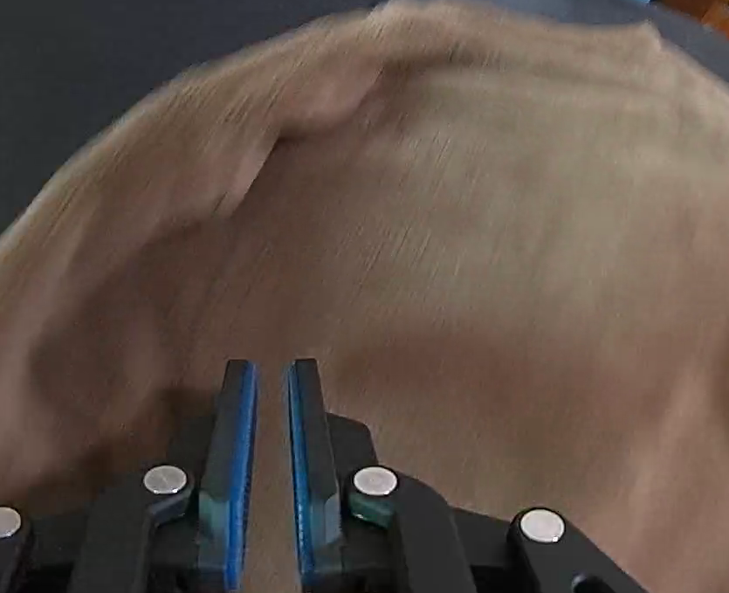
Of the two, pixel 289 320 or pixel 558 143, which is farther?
pixel 558 143

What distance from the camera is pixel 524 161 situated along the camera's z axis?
0.738ft

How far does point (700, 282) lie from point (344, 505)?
22.9 cm

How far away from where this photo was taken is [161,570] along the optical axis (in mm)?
63

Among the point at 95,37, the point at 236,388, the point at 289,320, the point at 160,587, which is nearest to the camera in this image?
the point at 160,587

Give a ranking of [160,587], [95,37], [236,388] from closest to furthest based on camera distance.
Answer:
1. [160,587]
2. [236,388]
3. [95,37]

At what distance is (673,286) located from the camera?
22.2 centimetres

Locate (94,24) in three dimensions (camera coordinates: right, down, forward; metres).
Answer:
(-0.131, -0.134, 0.217)

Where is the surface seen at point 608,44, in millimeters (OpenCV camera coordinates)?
(164, -154, 294)

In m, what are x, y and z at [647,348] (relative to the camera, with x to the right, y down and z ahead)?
(0.117, 0.024, 0.200)

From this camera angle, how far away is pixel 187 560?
6.5 centimetres

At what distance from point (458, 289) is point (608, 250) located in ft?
0.267

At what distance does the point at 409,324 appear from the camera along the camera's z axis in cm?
17.6

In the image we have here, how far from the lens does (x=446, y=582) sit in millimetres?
61

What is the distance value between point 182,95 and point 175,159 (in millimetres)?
22

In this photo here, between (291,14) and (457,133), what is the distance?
0.381ft

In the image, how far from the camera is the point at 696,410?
19.5 centimetres

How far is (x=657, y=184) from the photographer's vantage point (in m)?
0.251

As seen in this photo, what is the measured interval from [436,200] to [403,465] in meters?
0.098

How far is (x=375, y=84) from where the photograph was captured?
206 mm

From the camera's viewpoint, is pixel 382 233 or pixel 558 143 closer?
pixel 382 233

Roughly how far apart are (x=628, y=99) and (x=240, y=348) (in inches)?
10.19
